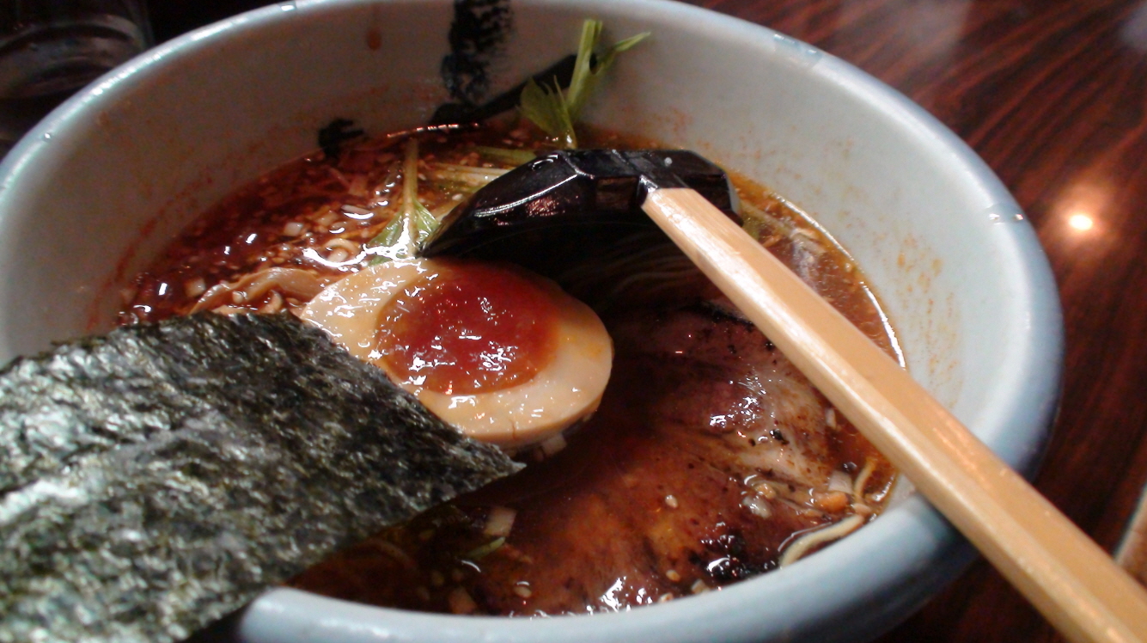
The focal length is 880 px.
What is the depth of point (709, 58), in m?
0.186
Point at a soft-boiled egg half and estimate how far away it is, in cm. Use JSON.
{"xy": [474, 342], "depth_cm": 15.0}
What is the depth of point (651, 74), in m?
0.197
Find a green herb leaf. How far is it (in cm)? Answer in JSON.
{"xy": [579, 88], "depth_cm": 20.0}
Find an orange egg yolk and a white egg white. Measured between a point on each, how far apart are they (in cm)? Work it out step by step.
Orange egg yolk: at (468, 328), depth ≈ 15.2 cm
White egg white: at (488, 409), depth ≈ 14.0 cm
Difference in the image plane ≈ 1.3 cm
Depth difference = 15.2 - 14.0 = 1.2 cm
Distance = sqrt(difference in the image plane^2 + depth difference^2) = sqrt(1.3^2 + 1.2^2) = 1.8 cm
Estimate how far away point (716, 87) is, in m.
0.189
